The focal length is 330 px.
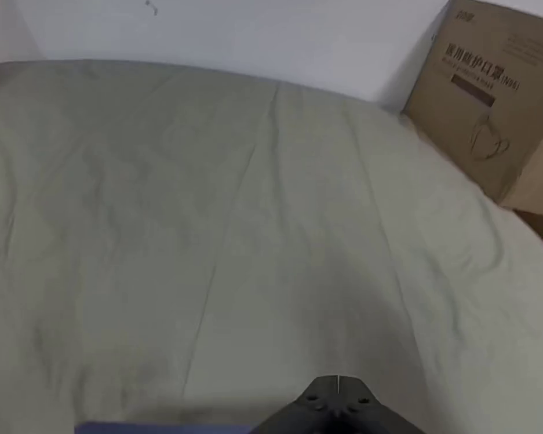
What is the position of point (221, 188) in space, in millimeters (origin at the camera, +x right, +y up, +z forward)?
(-71, 40, 460)

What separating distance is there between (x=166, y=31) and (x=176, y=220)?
0.774 meters

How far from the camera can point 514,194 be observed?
2.158 ft

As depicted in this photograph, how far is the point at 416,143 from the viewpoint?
848 millimetres

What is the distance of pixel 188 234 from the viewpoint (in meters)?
0.377

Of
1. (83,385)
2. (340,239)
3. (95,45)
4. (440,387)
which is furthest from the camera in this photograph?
(95,45)

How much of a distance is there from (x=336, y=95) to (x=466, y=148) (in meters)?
0.450

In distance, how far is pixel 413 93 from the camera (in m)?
1.084

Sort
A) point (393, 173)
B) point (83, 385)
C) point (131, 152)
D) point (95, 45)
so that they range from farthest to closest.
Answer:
point (95, 45) → point (393, 173) → point (131, 152) → point (83, 385)

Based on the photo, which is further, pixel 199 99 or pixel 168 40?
pixel 168 40

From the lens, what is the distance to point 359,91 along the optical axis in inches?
42.80

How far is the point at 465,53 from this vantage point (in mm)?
820

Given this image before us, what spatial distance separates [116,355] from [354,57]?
3.524ft

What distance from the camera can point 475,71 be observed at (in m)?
0.779

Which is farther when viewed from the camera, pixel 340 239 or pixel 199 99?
pixel 199 99

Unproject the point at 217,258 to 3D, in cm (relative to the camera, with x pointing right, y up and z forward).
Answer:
(-6.0, -4.4, 35.8)

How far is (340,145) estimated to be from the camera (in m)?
0.684

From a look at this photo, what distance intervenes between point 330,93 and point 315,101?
0.163 meters

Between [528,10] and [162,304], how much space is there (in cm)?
151.8

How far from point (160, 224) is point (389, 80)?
1.004 m

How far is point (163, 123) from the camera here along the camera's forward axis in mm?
587

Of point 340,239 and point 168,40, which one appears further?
point 168,40

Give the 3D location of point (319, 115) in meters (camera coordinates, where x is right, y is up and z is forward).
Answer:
(0.116, 0.262, 0.812)
